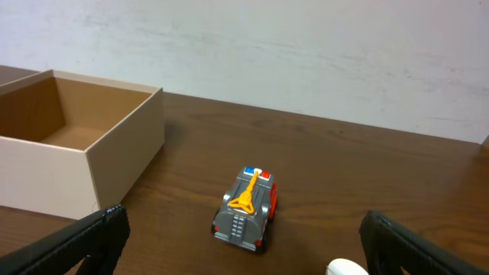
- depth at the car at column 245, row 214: 24 cm.
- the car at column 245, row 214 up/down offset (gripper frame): Down 10 cm.
